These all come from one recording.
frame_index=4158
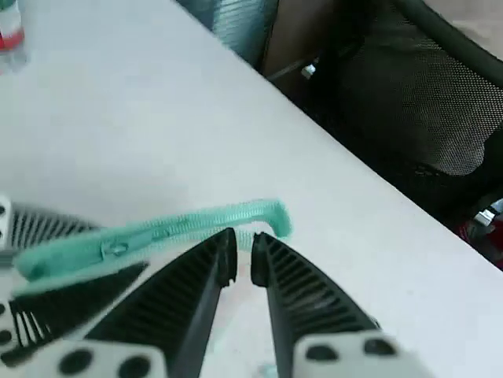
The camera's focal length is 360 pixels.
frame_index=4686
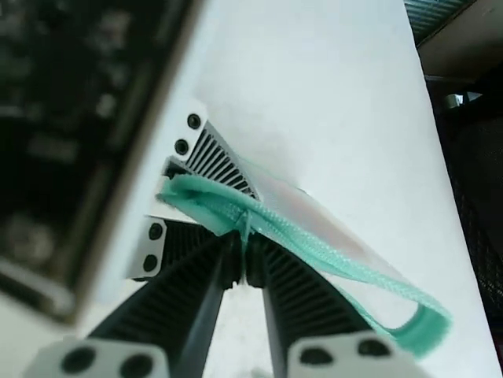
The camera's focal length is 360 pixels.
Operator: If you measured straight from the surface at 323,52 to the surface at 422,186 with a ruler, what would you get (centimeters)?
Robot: 18
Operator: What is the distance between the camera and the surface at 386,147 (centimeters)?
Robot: 38
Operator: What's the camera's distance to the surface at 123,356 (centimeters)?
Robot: 8
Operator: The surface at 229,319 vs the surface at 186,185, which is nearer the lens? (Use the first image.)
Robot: surface at 229,319
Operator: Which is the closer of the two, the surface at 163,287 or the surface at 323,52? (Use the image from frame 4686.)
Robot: surface at 163,287
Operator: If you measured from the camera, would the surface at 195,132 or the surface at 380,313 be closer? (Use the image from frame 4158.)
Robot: surface at 380,313
